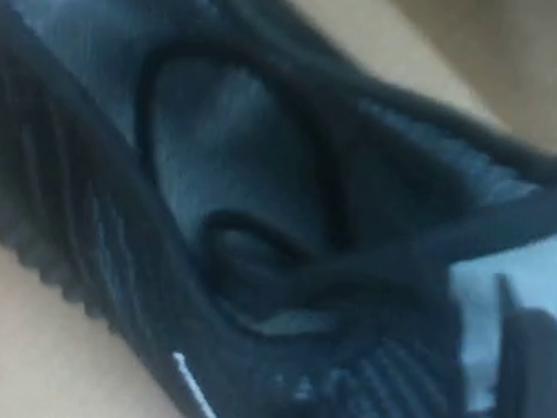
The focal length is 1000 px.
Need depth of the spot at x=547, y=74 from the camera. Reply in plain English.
Measured from the camera, the spot at x=547, y=74 is 21.8 cm away.
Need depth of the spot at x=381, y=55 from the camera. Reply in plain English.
From where the picture was taken, the spot at x=381, y=55 is about 25.1 cm away.
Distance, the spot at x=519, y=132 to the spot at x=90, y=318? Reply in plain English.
The actual distance between the spot at x=519, y=132 and the spot at x=90, y=318 is close to 11.2 cm.
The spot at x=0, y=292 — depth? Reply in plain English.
The spot at x=0, y=292 lies at roughly 23.0 cm from the camera.
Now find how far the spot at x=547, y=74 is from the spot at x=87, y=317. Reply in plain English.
The distance from the spot at x=87, y=317 to the spot at x=547, y=74 is 11.6 cm.
